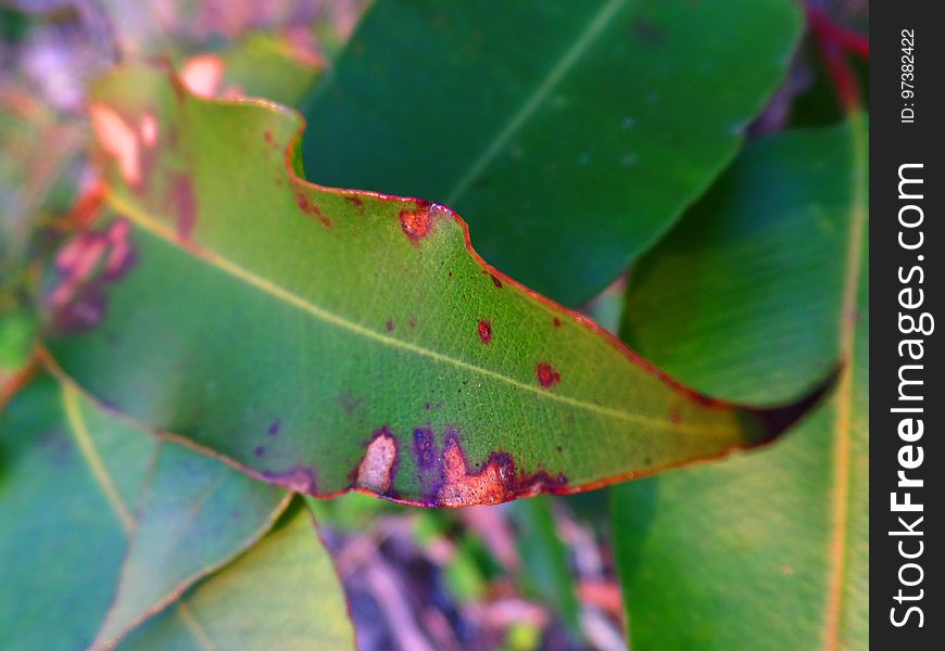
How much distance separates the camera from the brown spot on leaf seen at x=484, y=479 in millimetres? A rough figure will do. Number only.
113
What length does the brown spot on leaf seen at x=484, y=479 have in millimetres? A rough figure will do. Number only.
17
